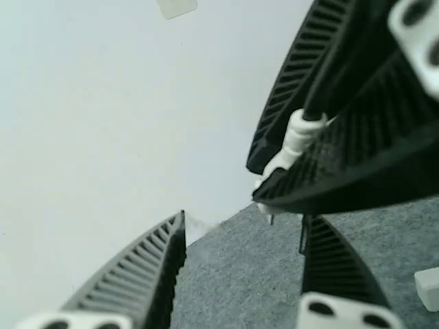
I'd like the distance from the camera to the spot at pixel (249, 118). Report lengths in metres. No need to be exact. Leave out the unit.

0.50

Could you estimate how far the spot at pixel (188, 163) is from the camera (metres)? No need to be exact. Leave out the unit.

0.50

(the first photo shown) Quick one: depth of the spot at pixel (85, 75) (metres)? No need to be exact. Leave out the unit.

0.44

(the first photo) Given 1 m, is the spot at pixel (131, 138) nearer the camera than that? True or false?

True.

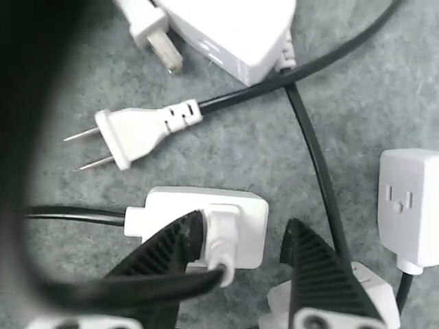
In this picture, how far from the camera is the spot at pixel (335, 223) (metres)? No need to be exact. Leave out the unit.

0.14

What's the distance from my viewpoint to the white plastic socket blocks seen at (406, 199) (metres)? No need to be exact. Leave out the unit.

0.14

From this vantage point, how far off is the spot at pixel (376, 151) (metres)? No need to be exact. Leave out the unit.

0.15

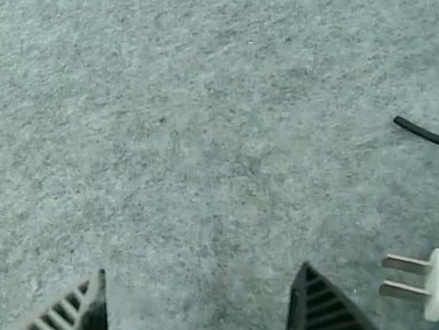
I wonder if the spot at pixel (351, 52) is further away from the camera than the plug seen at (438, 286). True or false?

True.

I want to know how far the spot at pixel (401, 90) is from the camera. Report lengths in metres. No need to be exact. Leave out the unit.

0.22

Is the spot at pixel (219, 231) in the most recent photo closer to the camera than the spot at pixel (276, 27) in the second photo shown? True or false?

False.

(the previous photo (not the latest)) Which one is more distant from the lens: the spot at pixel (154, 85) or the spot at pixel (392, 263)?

spot at pixel (392, 263)

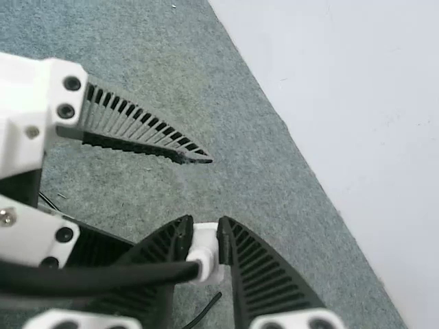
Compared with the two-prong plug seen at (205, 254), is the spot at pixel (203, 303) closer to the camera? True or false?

False.

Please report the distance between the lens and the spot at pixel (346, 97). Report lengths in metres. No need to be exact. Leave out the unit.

0.50

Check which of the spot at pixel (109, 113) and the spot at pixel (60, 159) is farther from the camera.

spot at pixel (60, 159)

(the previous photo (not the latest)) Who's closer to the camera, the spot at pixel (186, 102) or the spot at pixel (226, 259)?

spot at pixel (226, 259)

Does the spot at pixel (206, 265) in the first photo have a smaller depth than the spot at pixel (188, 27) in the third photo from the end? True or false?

False.

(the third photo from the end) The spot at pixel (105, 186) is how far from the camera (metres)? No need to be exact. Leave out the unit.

0.14

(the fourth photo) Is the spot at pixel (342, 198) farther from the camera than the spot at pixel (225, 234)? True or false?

True.

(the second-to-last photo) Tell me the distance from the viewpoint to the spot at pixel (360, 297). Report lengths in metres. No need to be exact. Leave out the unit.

0.18

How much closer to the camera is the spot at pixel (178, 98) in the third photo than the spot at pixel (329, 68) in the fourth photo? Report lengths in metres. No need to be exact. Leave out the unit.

0.27

